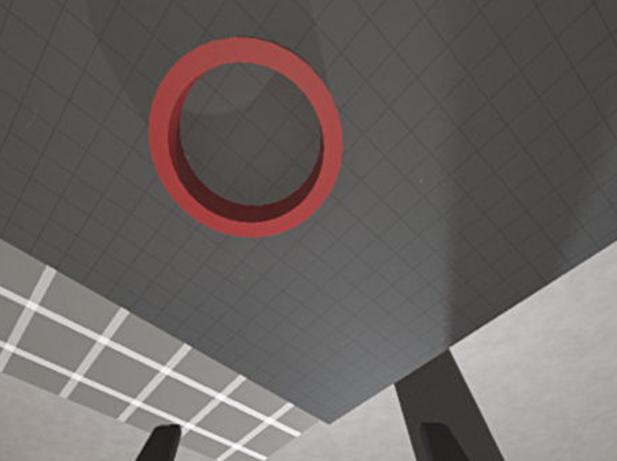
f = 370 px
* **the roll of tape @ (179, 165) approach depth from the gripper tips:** 12 cm
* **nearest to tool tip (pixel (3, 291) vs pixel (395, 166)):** pixel (395, 166)
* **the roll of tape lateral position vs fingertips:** left 6 cm
